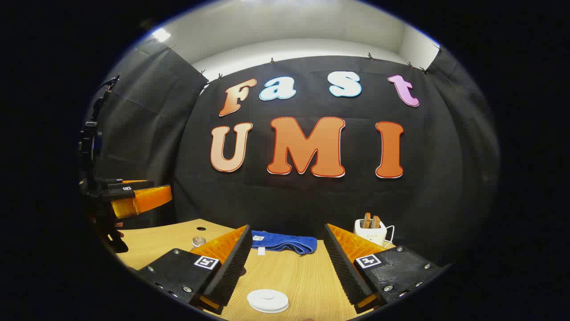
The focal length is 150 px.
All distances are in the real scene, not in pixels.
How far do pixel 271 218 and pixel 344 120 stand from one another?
63.8 cm

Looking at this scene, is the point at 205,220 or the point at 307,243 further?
the point at 205,220

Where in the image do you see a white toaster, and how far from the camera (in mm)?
(369, 230), 375 mm

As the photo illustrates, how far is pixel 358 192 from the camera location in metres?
0.55

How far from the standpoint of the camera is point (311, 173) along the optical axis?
2.035 feet

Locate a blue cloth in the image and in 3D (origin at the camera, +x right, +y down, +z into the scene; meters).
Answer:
(280, 242), at (-0.027, 0.385, 0.532)

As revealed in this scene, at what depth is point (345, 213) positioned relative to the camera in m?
0.57

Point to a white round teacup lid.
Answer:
(267, 300)

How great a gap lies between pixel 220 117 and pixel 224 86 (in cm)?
38.4

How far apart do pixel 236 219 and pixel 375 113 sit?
94.5 cm

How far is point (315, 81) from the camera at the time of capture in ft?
2.27

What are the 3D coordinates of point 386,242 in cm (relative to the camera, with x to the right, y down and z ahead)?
(47.4, 42.1, 44.3)

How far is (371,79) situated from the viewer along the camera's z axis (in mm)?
587

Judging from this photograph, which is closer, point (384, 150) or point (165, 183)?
point (384, 150)

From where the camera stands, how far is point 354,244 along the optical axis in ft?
0.30

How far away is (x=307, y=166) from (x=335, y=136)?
0.20 m

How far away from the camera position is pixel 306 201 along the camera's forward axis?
620 mm

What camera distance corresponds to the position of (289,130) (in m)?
0.67

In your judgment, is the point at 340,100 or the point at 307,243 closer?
the point at 307,243

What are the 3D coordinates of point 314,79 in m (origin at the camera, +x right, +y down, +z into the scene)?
(0.165, -0.570, 0.696)
